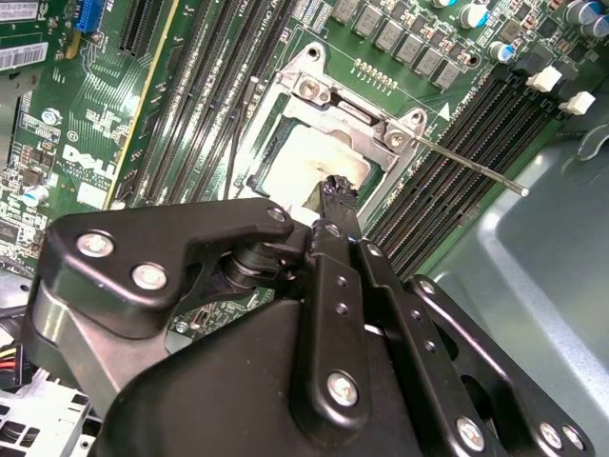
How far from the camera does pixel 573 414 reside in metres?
0.124

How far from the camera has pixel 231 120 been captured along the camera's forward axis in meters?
0.174

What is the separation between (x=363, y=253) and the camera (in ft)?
0.408

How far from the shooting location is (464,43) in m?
0.159

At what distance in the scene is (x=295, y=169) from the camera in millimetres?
180

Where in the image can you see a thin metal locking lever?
[469,164]

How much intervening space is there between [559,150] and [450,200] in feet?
0.179

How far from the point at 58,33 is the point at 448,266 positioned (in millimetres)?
208

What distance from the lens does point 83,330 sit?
64mm

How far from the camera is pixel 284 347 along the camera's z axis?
74mm

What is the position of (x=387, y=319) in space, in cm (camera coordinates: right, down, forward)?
(2.1, 2.3, 9.5)

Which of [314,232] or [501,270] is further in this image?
[501,270]

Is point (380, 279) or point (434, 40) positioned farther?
point (434, 40)

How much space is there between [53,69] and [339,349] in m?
0.174

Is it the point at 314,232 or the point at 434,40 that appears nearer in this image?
the point at 314,232

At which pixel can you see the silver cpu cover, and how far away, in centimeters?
[350,106], 16.9 centimeters

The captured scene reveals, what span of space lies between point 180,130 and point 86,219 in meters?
0.111

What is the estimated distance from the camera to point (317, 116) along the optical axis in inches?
6.61

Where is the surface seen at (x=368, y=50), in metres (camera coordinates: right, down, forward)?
(0.028, -0.075, 0.160)
